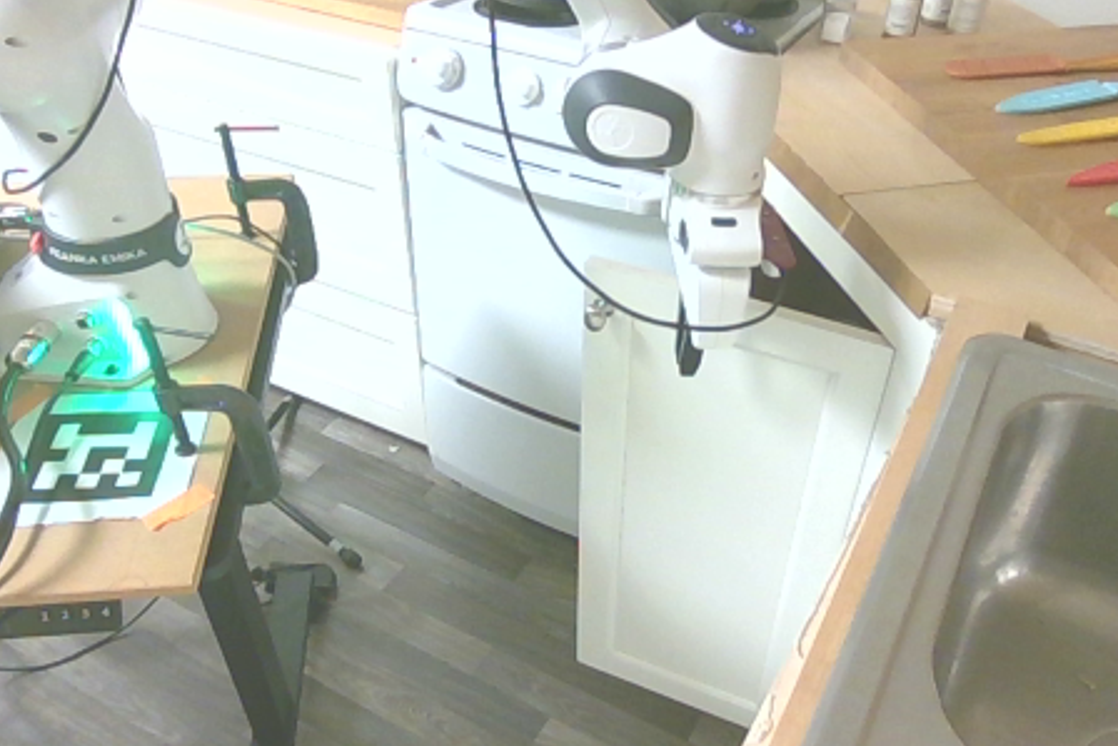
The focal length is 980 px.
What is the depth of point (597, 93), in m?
0.779
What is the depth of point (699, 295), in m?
0.826
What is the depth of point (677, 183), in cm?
84.0
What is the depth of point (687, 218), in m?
0.830
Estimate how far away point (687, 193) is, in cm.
83.6
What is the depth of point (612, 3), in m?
0.858
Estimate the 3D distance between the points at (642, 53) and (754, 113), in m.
0.102
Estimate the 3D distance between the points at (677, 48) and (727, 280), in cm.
19.1
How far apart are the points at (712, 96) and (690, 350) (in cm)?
26.9
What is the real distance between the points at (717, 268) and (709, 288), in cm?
1.8
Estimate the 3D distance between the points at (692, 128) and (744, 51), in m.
0.072
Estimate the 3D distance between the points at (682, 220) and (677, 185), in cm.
3.2
